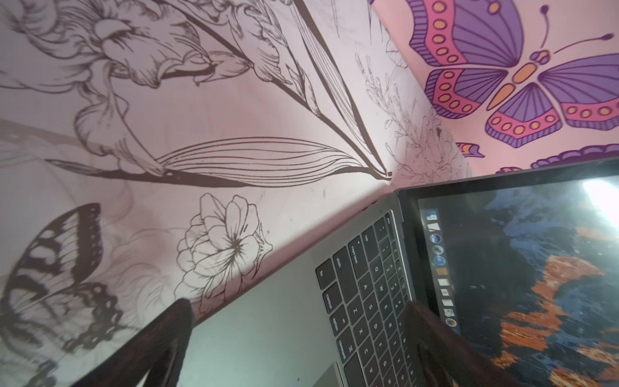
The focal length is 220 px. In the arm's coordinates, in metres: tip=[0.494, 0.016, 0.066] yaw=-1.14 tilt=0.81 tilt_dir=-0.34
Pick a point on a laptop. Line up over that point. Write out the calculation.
Laptop: at (478, 247)
Going straight down, the gripper lands at: (255, 284)
Error right in the image ≈ 0.188 m
Error up in the image ≈ 0.008 m
Image right, in the arm's axes = (cos(yaw), sin(yaw)) = (cos(-1.14), sin(-1.14)) = (0.418, -0.909)
Image up, in the arm's axes = (-sin(yaw), cos(yaw)) = (0.909, 0.418)
Move = error right × image right + error up × image up = 0.188 × (0.418, -0.909) + 0.008 × (0.909, 0.418) = (0.086, -0.168) m
Goal = tip + move = (0.494, 0.016) + (0.086, -0.168) = (0.580, -0.152) m
Distance to move = √(0.086² + (-0.168)²) = 0.189 m
Lined up before moving (within 0.02 m)? 0.189 ≥ 0.02, so no
